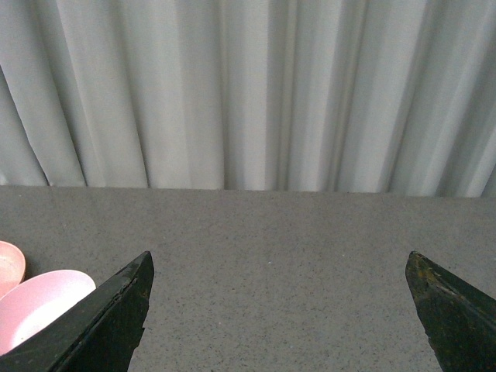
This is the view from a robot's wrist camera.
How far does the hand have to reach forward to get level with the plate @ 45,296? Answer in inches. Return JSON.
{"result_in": 8.3}
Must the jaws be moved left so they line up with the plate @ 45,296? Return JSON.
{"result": true}
